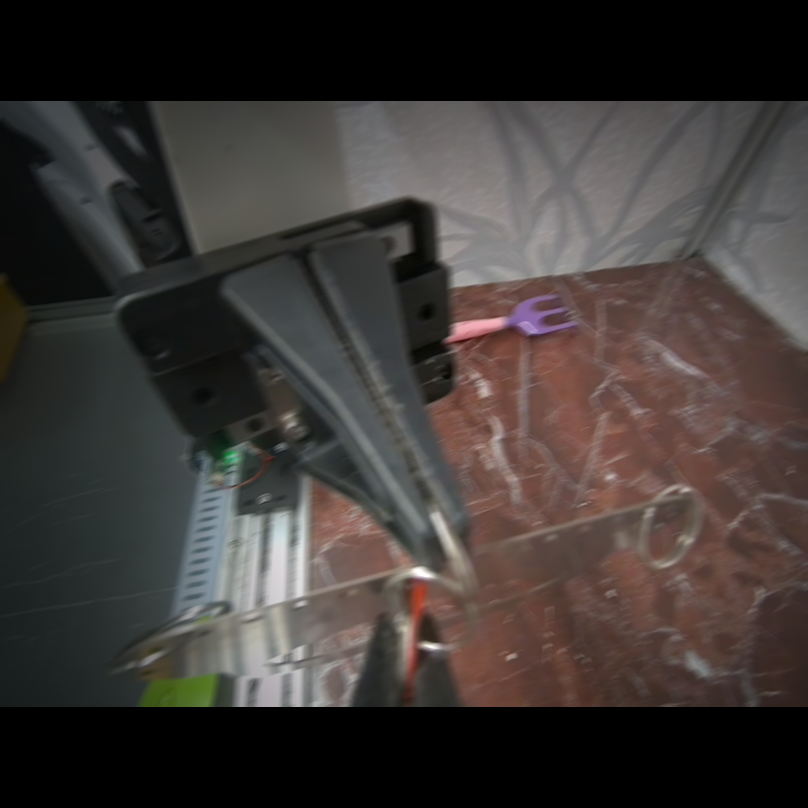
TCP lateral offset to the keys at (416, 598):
0.005 m right.
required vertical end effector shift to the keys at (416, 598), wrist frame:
0.012 m up.
